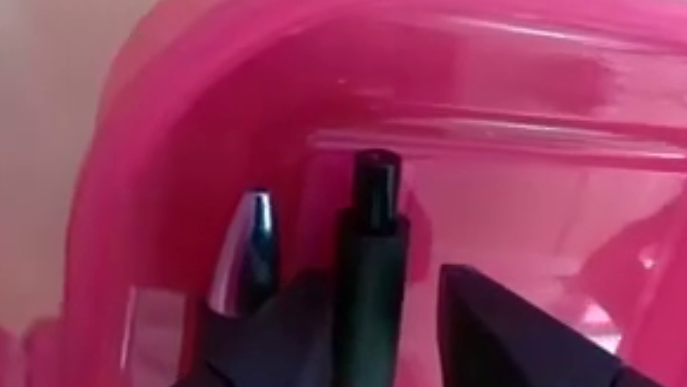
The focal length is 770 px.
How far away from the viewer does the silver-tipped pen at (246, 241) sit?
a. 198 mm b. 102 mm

b

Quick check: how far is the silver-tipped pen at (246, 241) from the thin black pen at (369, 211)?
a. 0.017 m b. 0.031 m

a

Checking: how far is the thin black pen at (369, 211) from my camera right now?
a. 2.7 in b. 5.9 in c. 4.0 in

c

